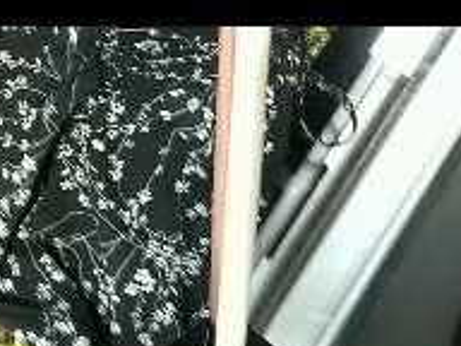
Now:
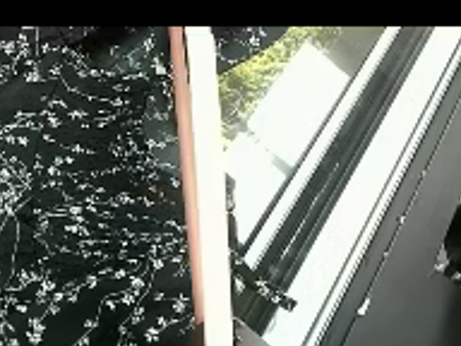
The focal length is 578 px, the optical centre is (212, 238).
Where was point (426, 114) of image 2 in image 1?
out of view
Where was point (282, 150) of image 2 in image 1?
out of view
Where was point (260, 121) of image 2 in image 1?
out of view
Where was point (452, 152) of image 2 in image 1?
out of view
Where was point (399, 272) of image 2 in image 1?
out of view
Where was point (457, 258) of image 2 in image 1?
out of view
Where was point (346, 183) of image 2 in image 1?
out of view
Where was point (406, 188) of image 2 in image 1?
out of view
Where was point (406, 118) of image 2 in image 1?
out of view
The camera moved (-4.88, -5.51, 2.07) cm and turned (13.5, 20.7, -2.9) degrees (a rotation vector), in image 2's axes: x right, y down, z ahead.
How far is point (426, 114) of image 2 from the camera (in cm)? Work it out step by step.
In image 1: out of view, so can't triangulate
Estimated depth ~ 52.3 cm
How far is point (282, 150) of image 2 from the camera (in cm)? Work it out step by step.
In image 1: out of view, so can't triangulate
Estimated depth ~ 45.6 cm
